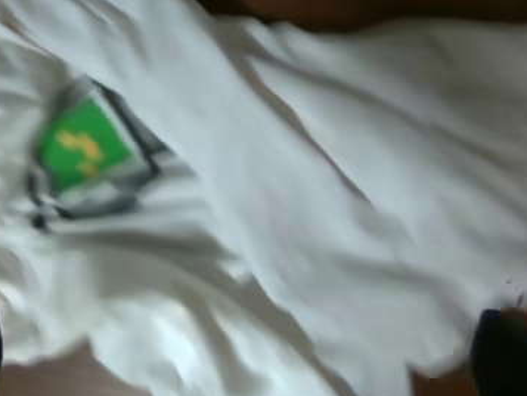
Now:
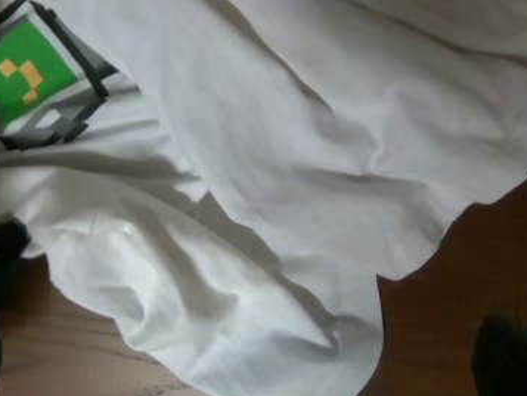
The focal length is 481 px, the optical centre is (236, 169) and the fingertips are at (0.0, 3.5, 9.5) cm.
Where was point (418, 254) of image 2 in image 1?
[445, 344]
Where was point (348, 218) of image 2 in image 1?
[381, 306]
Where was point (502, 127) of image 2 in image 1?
out of view
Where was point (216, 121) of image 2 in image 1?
[264, 208]
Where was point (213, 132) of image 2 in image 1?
[260, 218]
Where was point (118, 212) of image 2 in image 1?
[164, 289]
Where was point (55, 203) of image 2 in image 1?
[104, 276]
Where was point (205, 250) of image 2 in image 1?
[245, 331]
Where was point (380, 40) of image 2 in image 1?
[419, 144]
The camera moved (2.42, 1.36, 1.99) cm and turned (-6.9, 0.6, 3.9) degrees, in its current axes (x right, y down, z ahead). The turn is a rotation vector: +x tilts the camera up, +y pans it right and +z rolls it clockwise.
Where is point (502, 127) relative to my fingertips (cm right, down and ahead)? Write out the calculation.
Same point in image 1: out of view, so can't triangulate
Depth by eye ≈ 24.4 cm
Right of the camera = (x − centre x) × depth / focal length = (502 − 236) × 24.4 / 481 = 13.5 cm
Down from the camera = (y − centre y) × depth / focal length = (127 − 169) × 24.4 / 481 = -2.1 cm
From the fingertips = (right, down, depth) − fingertips = (13.5, -2.1, 24.4) − (0.0, 3.5, 9.5) = (13.5, -5.6, 14.9) cm
Between the fingers? no
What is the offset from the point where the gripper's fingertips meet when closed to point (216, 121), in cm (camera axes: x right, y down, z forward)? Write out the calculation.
Same point in image 1: (264, 208)
Lens distortion: small
Corrected for the turn = (264, 208) rotated by (6.9, -0.6, -3.9) degrees = (259, 148)
Shift in x = 259 − 216 = 43 px
Pixels from centre = 259 − 236 = 23 px
Depth = (focal length × move right − pixels from centre × move ahead) / shift = (481 × 2.42 − 23 × 1.99) / 43 = (1164.02 − 45.77) / 43 = 1118.25 / 43 = 26.0 cm
Right of the camera = (x − centre x) × depth / focal length = (216 − 236) × 26.0 / 481 = -1.1 cm
Down from the camera = (y − centre y) × depth / focal length = (121 − 169) × 26.0 / 481 = -2.6 cm
From the fingertips = (right, down, depth) − fingertips = (-1.1, -2.6, 26.0) − (0.0, 3.5, 9.5) = (-1.1, -6.1, 16.5) cm
Between the fingers? no
